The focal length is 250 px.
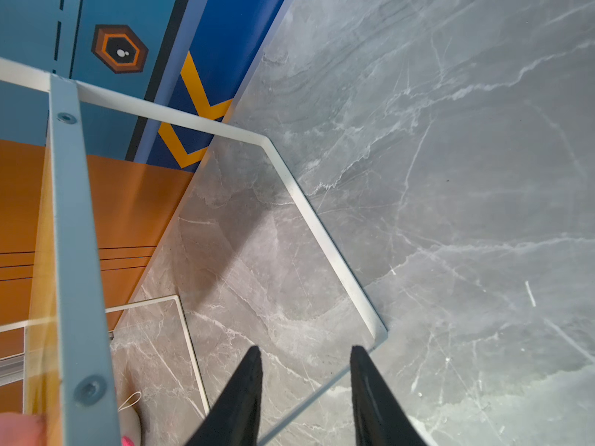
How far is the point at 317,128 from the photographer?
0.219 m

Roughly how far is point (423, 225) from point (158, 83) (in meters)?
0.317

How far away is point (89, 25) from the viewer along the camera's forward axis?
0.763 ft

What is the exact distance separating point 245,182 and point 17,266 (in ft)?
1.368

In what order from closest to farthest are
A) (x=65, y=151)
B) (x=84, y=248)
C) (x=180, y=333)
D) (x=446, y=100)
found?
(x=84, y=248), (x=65, y=151), (x=446, y=100), (x=180, y=333)

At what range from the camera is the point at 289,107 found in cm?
24.4

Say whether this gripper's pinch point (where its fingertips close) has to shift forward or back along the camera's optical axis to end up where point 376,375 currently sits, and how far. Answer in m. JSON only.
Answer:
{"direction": "back", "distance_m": 0.019}

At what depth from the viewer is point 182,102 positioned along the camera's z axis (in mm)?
321

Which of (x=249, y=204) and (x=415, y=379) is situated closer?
(x=415, y=379)

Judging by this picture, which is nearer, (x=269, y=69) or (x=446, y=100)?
(x=446, y=100)

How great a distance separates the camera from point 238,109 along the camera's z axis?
0.303 m

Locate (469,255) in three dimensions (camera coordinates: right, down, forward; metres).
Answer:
(0.100, 0.018, 0.143)

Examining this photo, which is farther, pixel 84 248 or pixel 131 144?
pixel 131 144

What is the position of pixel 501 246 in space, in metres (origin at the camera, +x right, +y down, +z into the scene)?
(0.112, 0.012, 0.133)

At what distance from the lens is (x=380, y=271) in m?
0.179

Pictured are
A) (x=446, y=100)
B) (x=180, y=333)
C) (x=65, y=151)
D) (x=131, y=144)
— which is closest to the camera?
(x=65, y=151)

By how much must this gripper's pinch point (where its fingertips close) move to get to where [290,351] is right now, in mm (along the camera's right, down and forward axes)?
(-10, 64, 143)

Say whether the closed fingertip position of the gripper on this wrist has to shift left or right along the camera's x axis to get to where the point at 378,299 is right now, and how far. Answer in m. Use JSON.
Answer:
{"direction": "right", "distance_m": 0.055}

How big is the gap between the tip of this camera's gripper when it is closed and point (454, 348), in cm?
10.6

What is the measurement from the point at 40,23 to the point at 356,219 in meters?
0.311

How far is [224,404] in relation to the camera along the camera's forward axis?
2.73 inches

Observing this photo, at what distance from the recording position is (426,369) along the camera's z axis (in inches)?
6.23

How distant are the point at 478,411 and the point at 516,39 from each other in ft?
0.631

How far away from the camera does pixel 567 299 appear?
11.6 cm

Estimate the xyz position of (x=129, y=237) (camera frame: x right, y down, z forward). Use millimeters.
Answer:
(-309, 25, 474)

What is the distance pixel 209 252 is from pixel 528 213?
0.325m

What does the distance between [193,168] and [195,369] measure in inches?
11.08
